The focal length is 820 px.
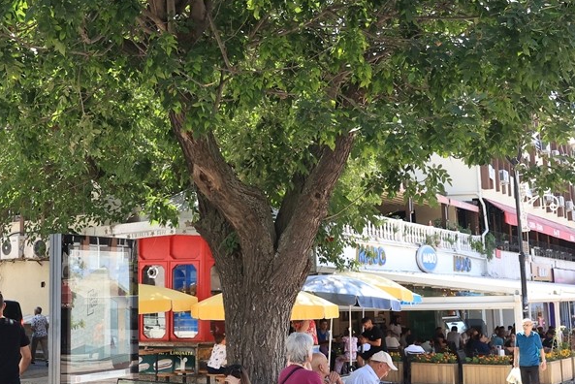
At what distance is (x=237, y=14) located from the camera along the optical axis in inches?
334

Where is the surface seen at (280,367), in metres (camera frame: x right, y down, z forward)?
(-0.08, 1.90, 8.96)

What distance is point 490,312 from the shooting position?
35724 mm

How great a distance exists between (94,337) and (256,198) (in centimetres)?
257

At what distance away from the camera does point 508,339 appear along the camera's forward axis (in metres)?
22.6

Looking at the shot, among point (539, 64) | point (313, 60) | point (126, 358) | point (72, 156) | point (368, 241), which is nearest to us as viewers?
point (539, 64)

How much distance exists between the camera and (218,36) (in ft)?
25.5

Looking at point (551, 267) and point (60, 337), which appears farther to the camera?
point (551, 267)

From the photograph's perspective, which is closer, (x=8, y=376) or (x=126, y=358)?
(x=8, y=376)

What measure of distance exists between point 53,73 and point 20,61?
39.2 inches

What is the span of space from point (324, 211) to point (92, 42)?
10.5 ft

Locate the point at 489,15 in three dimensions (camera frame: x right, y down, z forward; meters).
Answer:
(1.78, -1.57, 7.49)

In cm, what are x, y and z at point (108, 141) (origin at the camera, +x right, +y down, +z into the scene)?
(-235, -67, 1063)

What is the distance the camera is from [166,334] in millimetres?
21154

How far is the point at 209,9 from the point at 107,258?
335 centimetres

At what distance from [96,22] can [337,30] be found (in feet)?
8.53

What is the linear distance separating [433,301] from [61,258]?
11734mm

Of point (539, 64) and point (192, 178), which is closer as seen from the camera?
point (539, 64)

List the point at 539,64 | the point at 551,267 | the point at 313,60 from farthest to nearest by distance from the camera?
1. the point at 551,267
2. the point at 313,60
3. the point at 539,64

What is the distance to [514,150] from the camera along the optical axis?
30.3ft

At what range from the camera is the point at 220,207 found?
897cm

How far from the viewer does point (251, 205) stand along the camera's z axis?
8.94m

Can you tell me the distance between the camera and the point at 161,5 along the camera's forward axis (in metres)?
8.29
